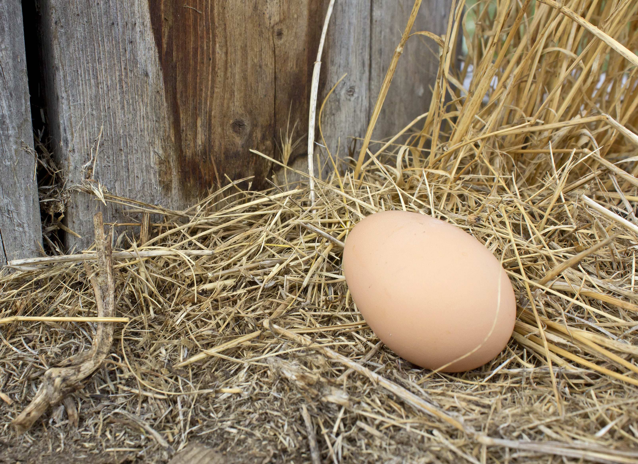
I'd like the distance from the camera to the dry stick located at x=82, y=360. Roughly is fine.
Around 19cm.
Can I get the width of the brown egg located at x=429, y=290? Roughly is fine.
Around 4cm.
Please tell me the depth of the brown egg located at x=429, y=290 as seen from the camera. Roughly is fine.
Around 18cm.
